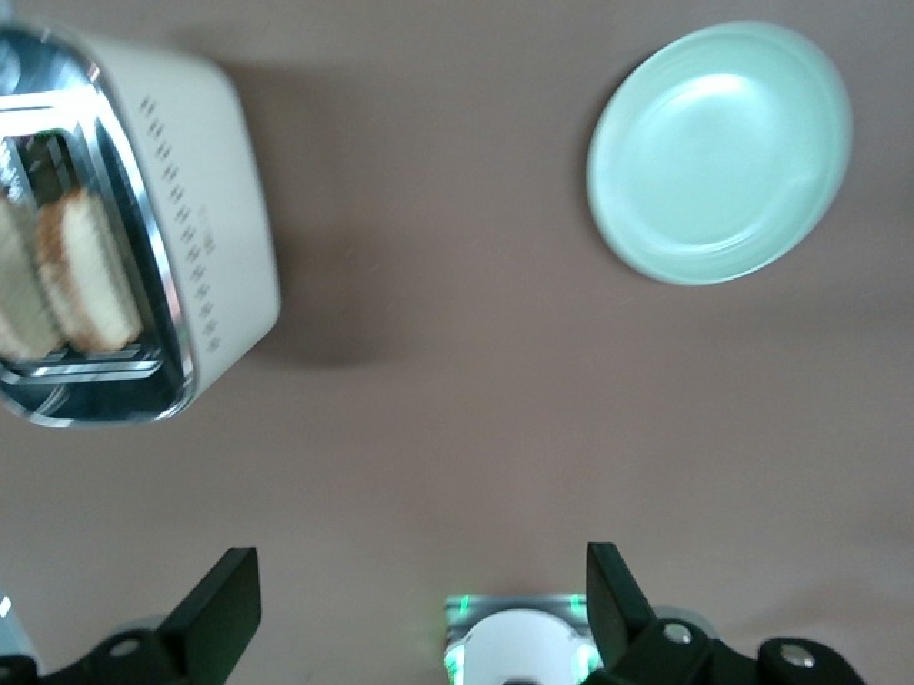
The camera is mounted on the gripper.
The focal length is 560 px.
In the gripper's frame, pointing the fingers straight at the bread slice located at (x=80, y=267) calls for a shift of 21cm left and 9cm up.
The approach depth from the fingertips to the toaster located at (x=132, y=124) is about 17cm.
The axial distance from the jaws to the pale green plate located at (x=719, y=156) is 31cm.
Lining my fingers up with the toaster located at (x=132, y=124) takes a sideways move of 18cm left.
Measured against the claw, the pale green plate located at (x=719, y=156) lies right.
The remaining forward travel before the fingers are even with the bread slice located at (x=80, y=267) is 16cm.
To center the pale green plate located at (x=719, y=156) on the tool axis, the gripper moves 22cm right and 20cm up.
